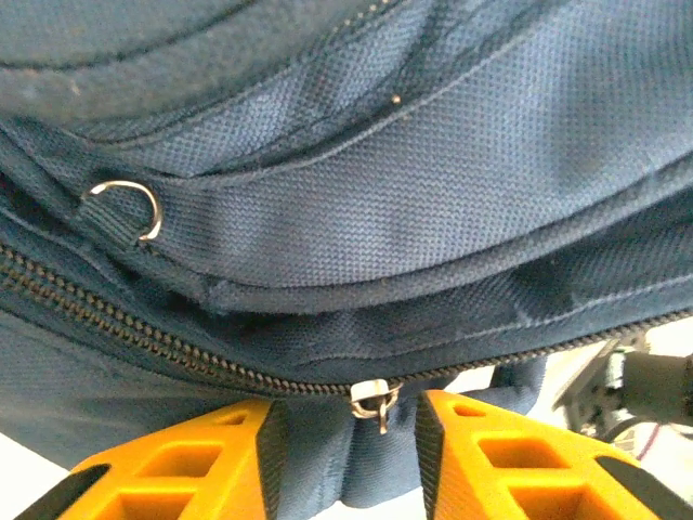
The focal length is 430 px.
Operator: Compute the depth of the spot at pixel x=323, y=111 in camera coordinates. [mm] Just the number.
Robot: 66
Operator: the depth at the spot at pixel x=69, y=350? [mm] Just the number.
Robot: 85
Operator: Let me know the depth of the spot at pixel x=528, y=446. [mm] Just the number.
Robot: 70
Operator: depth of the spot at pixel x=548, y=337
[mm] Just the number.
Robot: 88
Operator: Can you estimate how far the spot at pixel x=548, y=337 is from the spot at pixel x=69, y=350? [mm] Just the number.
Robot: 98
